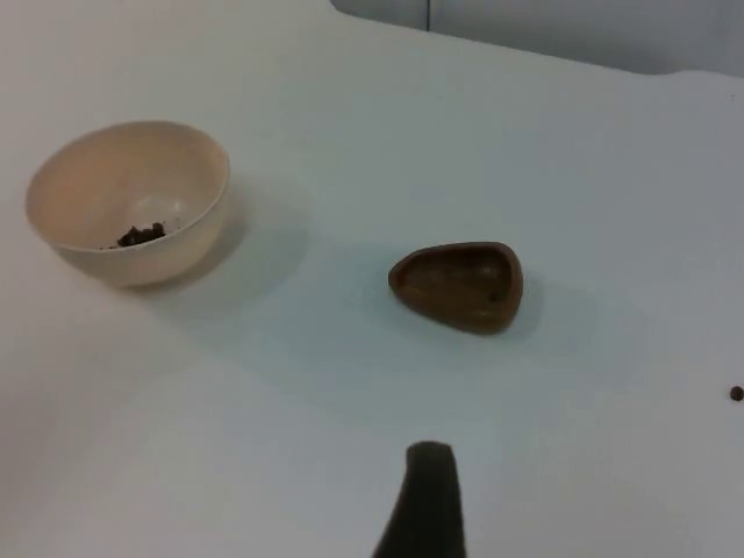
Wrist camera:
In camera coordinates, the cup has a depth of 51 cm.
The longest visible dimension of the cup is 9 cm.
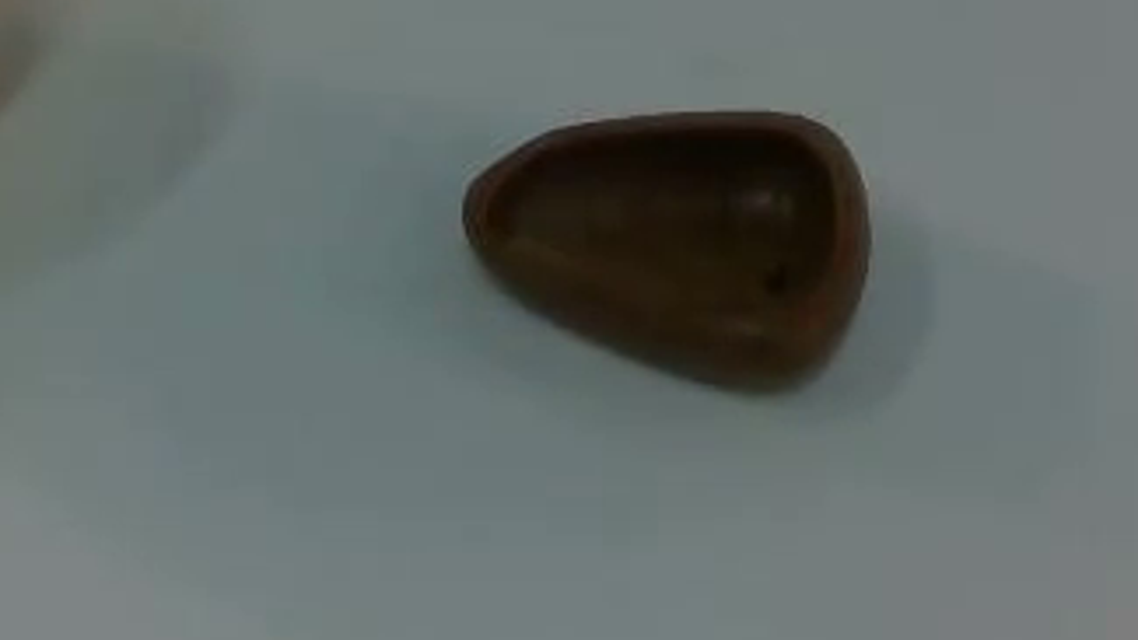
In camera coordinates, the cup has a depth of 51 cm.
